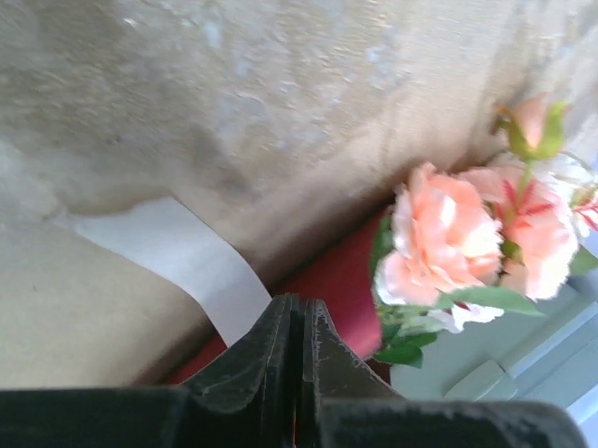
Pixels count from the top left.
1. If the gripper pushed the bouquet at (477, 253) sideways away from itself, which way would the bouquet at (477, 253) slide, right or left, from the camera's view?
right
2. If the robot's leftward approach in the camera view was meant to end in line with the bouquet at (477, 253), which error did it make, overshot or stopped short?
overshot
